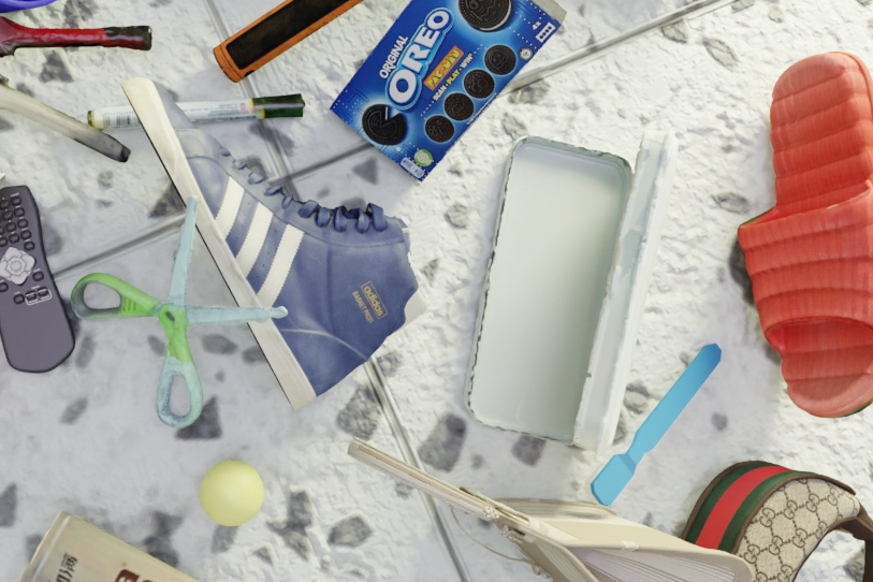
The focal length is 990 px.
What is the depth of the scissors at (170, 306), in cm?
60.1
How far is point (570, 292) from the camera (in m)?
0.601
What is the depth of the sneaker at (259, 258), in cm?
62.1
